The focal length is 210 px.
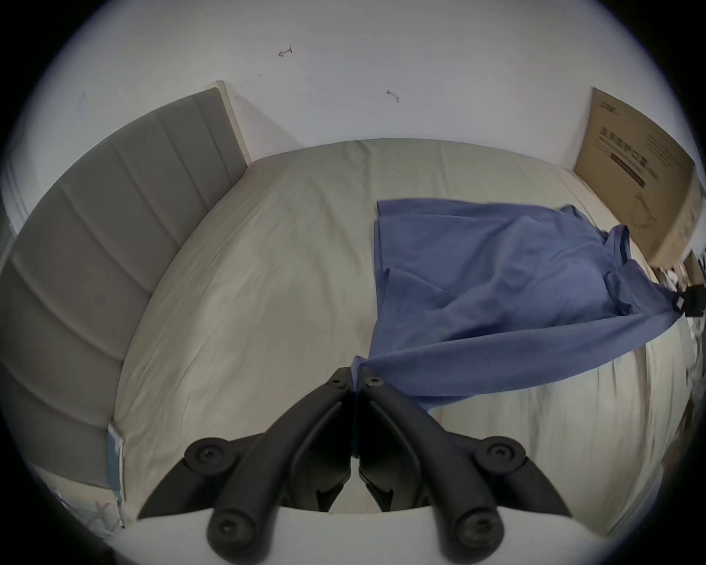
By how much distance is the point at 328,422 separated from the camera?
0.067m

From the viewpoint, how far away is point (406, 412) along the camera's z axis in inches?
2.55

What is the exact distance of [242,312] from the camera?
0.868 feet

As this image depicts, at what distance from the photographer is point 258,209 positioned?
1.386ft

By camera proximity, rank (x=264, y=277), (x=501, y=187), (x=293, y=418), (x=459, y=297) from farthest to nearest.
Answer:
(x=501, y=187) > (x=264, y=277) > (x=459, y=297) > (x=293, y=418)

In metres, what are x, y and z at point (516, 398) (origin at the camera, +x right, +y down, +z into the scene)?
(0.175, 0.123, 0.157)

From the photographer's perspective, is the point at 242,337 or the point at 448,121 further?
the point at 448,121

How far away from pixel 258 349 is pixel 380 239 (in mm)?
229

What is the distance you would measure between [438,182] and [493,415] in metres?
0.440

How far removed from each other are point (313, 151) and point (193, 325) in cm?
63.5

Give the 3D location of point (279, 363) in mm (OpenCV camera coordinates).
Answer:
(-84, 92, 217)

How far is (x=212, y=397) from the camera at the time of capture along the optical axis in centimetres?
19.5

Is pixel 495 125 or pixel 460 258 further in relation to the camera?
pixel 495 125

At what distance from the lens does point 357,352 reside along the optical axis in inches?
8.52

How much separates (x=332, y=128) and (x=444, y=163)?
42.7 cm

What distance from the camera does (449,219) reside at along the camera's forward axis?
31.3cm

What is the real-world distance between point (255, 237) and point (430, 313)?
12.88 inches

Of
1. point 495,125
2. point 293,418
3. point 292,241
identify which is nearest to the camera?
point 293,418

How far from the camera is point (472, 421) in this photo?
6.14 inches

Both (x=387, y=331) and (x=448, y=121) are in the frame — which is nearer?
(x=387, y=331)

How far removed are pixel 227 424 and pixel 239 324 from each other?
13.2cm

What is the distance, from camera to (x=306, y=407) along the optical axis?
0.231ft

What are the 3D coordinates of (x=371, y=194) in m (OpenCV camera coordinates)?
(0.035, -0.176, 0.390)
